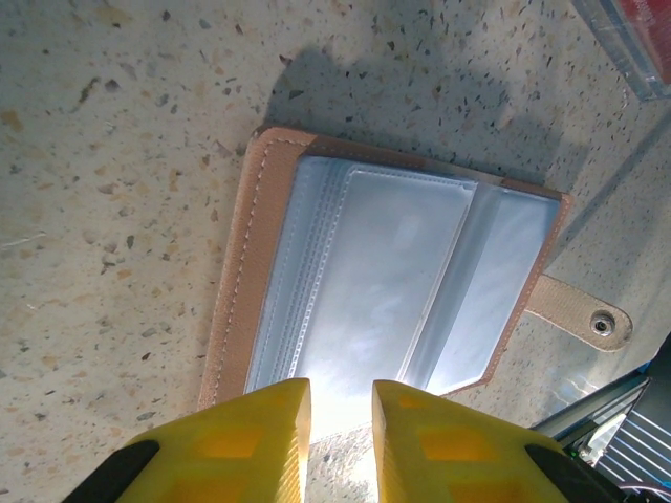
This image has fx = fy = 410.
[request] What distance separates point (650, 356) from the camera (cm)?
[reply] About 55.0 centimeters
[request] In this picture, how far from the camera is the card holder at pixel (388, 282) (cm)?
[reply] About 12.2 centimeters
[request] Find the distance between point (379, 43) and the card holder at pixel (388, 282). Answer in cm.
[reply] About 6.5 centimeters
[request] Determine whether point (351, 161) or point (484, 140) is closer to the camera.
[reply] Point (351, 161)
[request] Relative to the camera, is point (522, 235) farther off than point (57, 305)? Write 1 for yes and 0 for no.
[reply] 1
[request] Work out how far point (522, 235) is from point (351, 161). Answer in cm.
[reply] About 9.8 centimeters
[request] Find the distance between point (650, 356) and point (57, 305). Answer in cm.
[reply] About 68.7 centimeters
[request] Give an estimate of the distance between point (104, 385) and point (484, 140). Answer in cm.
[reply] About 13.8 centimeters
